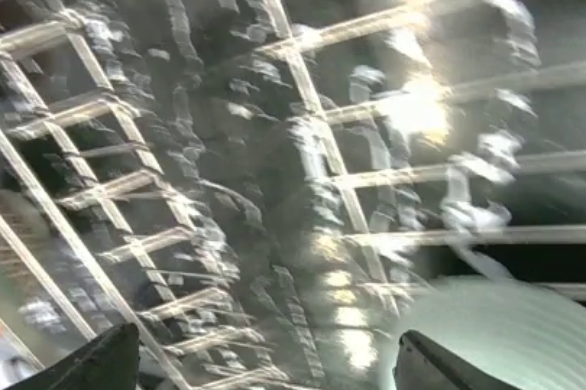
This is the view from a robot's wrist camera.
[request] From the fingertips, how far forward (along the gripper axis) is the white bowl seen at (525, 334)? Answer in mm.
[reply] Estimated 40 millimetres.
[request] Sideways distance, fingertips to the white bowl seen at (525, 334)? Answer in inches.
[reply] For the white bowl seen at (525, 334): 4.0 inches right.
